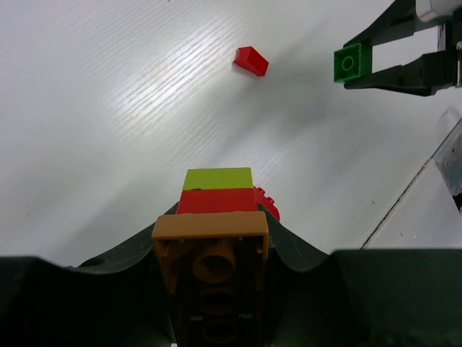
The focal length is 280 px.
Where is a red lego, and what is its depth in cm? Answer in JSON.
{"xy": [249, 59], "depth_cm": 28.0}
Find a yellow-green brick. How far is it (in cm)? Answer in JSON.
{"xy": [229, 177], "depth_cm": 13.2}
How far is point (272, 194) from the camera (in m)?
0.327
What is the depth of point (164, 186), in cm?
27.6
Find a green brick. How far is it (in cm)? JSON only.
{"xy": [354, 59], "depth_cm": 27.2}
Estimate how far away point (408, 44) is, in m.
0.394
